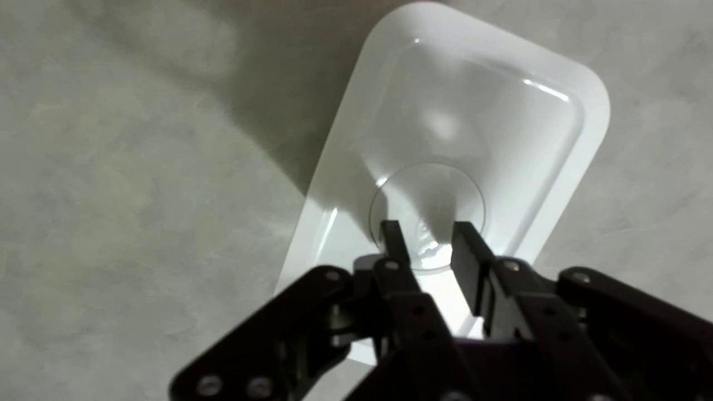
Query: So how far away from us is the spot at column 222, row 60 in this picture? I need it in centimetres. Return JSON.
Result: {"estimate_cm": 30.8}
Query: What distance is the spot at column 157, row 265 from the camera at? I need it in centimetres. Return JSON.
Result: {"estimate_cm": 36.3}
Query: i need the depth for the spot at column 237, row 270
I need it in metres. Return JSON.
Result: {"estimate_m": 0.366}
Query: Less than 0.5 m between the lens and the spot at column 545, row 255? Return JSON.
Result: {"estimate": true}
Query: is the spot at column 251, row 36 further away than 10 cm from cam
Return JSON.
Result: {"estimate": true}
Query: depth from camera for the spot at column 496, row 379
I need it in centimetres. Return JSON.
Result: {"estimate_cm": 8.5}
